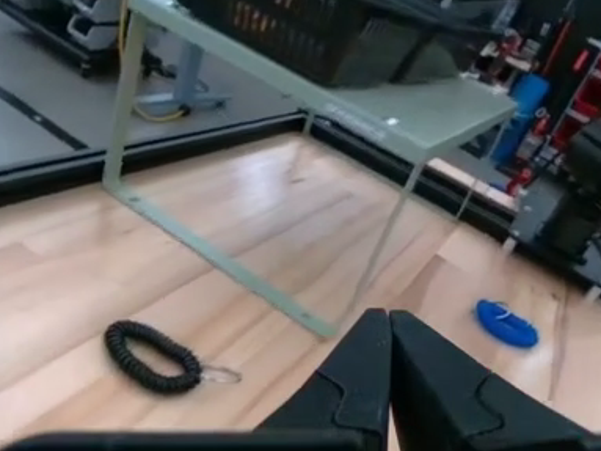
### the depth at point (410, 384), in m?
0.08

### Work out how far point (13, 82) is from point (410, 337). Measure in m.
2.81

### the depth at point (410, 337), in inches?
3

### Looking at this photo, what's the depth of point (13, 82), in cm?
247

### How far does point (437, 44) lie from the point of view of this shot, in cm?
39

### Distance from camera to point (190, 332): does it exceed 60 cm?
no

